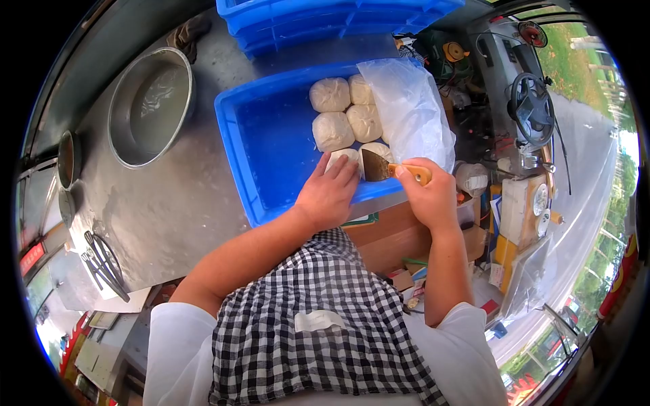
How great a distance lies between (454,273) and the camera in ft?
0.956

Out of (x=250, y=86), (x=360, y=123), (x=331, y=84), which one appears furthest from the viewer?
(x=360, y=123)

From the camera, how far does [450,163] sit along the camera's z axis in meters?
0.379

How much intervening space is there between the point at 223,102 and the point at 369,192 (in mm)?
343

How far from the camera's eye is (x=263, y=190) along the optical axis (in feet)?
1.480

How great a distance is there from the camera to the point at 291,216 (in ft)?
1.133

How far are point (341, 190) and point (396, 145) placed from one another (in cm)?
15.9

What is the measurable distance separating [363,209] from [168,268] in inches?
26.23

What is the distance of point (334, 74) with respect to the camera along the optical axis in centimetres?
37.1

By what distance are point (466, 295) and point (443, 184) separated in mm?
204

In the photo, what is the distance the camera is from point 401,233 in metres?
1.505

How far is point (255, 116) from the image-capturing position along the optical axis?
39.2 cm

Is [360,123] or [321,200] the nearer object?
[321,200]

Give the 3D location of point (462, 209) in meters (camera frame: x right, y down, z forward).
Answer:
(1.010, -0.044, 1.409)

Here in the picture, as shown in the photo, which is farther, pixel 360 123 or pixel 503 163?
pixel 503 163

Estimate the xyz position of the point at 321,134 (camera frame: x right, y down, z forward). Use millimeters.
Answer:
(-24, -168, 410)

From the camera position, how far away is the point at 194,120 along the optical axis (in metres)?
0.372

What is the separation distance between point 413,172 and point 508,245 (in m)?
1.351

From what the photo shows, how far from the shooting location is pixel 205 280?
23.8 centimetres

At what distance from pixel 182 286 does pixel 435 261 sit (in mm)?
390

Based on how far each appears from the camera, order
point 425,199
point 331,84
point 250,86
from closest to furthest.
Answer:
point 425,199 → point 250,86 → point 331,84

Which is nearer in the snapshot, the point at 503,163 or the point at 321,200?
the point at 321,200

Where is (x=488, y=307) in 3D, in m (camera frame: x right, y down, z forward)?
(1.379, 0.819, 1.329)
